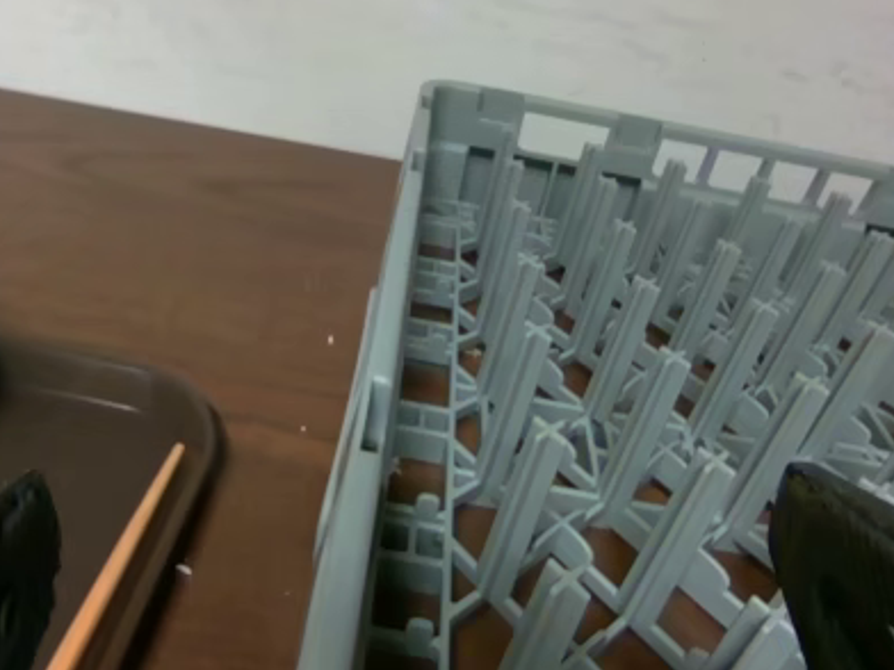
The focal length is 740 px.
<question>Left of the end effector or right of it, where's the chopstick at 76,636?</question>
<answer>left</answer>
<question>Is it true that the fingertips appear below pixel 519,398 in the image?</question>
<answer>yes</answer>
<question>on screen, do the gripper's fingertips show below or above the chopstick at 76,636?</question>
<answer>above</answer>
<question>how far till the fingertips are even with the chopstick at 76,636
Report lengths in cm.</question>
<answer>9.0</answer>
